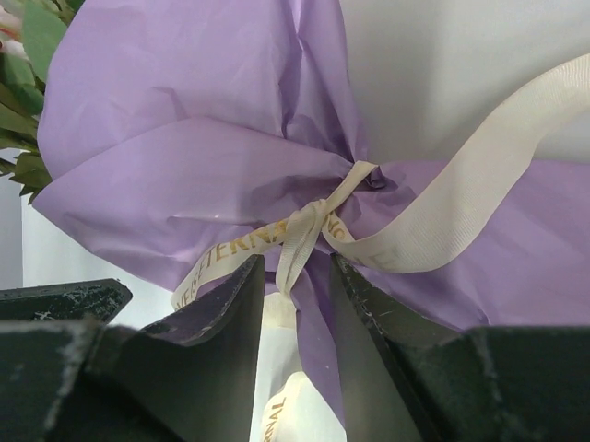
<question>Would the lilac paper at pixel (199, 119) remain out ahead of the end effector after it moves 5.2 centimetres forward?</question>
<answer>yes</answer>
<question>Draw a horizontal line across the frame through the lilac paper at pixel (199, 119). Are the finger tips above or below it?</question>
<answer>below</answer>
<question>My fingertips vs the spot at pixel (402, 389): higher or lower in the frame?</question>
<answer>higher</answer>
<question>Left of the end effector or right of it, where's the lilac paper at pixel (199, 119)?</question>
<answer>left</answer>
